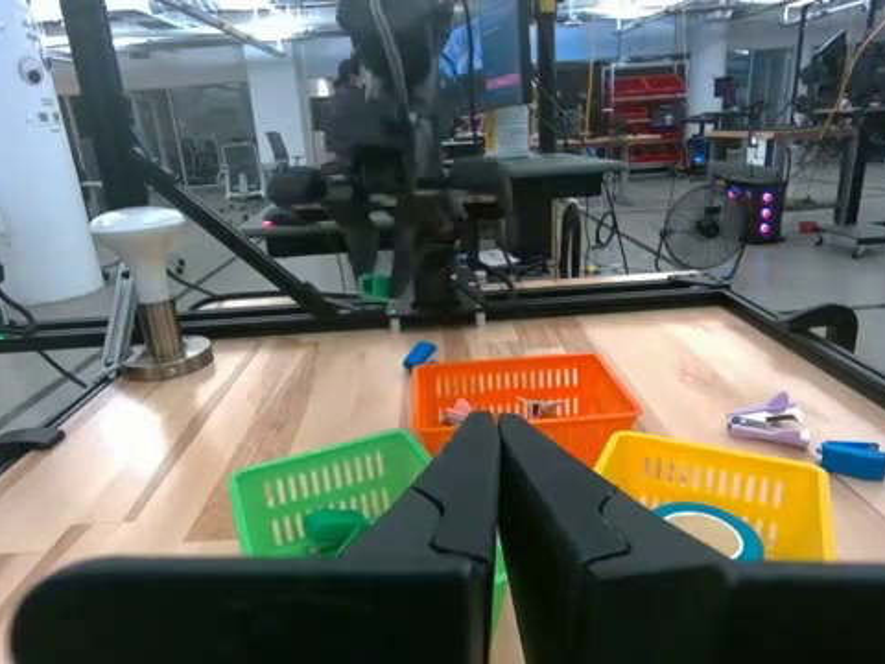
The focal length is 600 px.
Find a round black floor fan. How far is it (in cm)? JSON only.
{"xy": [703, 242], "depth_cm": 341.2}
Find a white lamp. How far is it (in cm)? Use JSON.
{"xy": [133, 229], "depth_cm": 59.6}
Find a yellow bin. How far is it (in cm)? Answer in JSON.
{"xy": [773, 489], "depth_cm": 32.8}
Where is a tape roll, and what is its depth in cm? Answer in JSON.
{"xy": [707, 522], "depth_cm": 33.0}
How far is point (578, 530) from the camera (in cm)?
6.4
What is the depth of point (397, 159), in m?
0.433
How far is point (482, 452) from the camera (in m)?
0.085
